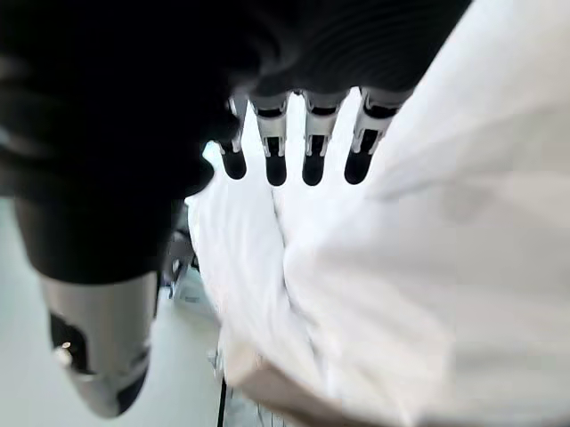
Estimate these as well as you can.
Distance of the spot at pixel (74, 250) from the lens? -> about 5.7 centimetres
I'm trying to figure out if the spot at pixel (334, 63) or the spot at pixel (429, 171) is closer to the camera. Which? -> the spot at pixel (334, 63)
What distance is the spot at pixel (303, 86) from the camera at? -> about 8.3 centimetres
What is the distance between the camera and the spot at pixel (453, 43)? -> about 17.7 centimetres
